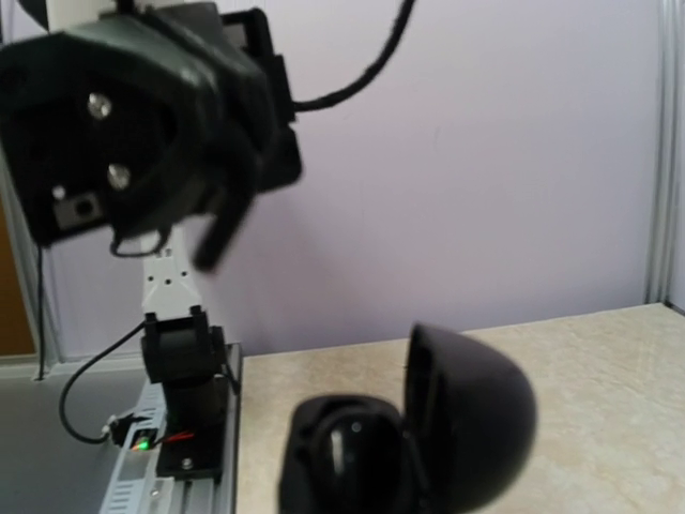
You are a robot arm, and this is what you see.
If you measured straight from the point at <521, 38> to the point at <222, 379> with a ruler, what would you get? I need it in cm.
The direct distance between the point at <521, 38> and the point at <222, 379> works out to 64.6 centimetres.
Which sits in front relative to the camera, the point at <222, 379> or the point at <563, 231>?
The point at <222, 379> and the point at <563, 231> differ in depth, and the closer of them is the point at <222, 379>.
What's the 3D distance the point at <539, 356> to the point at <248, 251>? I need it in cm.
Taking depth into account, the point at <539, 356> and the point at <248, 251> are 44.2 centimetres apart.
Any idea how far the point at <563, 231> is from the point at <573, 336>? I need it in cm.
The distance separating the point at <563, 231> and the point at <573, 336> is roughly 18.2 centimetres.
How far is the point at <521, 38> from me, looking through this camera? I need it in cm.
By my estimate, the point at <521, 38> is 75.5 centimetres from the camera.
